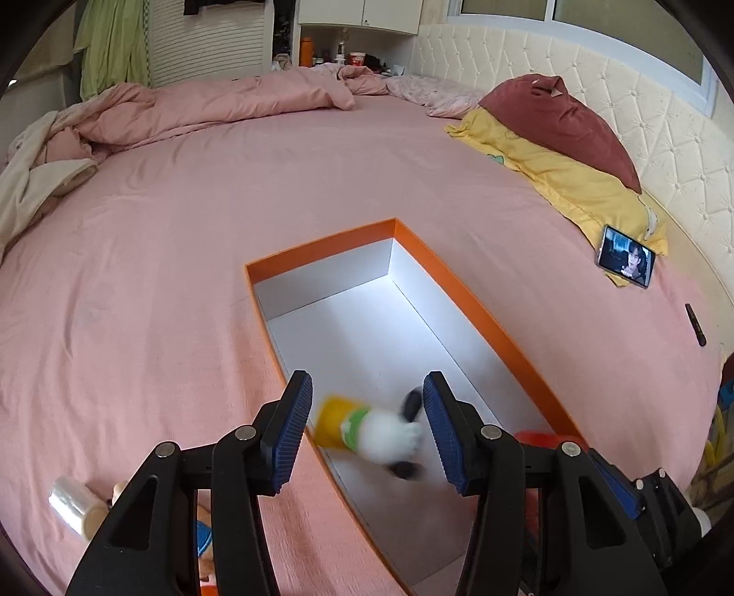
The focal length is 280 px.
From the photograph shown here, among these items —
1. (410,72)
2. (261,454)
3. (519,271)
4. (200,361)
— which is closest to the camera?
(261,454)

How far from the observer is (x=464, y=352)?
20.0cm

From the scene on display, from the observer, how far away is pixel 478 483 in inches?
2.37

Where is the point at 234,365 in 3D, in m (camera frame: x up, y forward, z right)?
(-0.045, 0.200, -0.101)

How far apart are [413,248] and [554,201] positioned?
44.8 cm

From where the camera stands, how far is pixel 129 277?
0.24m

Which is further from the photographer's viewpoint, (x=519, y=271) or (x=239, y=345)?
(x=519, y=271)

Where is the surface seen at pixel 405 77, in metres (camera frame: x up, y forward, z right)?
(1.079, 0.992, 0.194)

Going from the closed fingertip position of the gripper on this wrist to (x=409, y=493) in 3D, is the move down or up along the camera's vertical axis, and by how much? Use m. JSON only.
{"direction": "down", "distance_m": 0.087}

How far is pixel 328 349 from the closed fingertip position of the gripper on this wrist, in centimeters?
9.3

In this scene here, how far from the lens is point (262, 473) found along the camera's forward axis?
0.06m

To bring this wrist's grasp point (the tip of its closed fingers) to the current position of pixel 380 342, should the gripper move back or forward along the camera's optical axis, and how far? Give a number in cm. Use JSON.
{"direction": "forward", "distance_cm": 9.7}

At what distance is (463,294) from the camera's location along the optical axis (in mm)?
183

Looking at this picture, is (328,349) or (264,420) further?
(328,349)

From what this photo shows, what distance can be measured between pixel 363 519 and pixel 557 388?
198mm

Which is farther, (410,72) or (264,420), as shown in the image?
(410,72)

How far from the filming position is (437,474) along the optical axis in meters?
0.16

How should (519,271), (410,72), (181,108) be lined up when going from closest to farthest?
1. (519,271)
2. (181,108)
3. (410,72)

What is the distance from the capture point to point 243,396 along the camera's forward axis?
186 millimetres

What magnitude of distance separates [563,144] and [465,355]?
52.9cm

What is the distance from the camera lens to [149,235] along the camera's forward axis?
291mm

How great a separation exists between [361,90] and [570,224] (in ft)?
3.23

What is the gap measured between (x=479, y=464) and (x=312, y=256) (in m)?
0.18

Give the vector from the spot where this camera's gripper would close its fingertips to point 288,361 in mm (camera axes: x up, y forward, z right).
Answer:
(-7, 78, -58)

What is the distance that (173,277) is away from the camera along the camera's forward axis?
25.0 centimetres

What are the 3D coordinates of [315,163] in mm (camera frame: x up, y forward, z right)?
(245, 433, -84)

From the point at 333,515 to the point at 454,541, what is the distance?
0.08 metres
